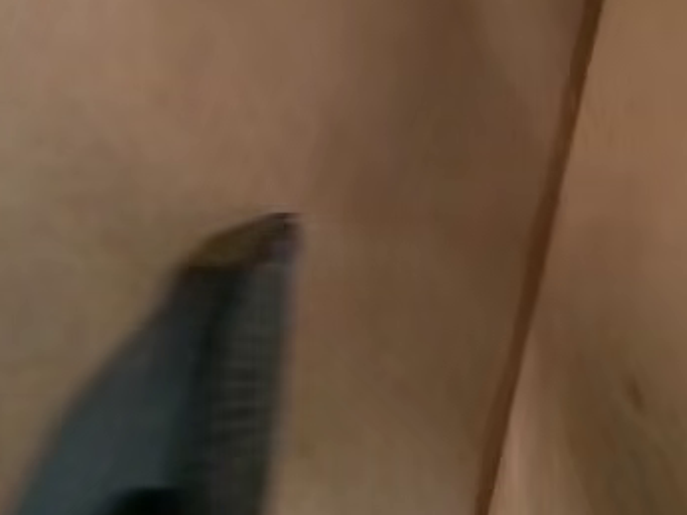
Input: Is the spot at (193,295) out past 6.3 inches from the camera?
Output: No.
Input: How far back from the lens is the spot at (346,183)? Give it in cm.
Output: Maybe 10.8 centimeters.
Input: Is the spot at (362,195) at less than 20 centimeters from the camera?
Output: Yes.
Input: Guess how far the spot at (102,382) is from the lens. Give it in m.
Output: It's about 0.072 meters away.
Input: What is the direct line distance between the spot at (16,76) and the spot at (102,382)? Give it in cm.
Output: approx 4.7 centimeters
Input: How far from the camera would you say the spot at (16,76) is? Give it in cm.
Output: The spot at (16,76) sits about 9.9 centimeters away.
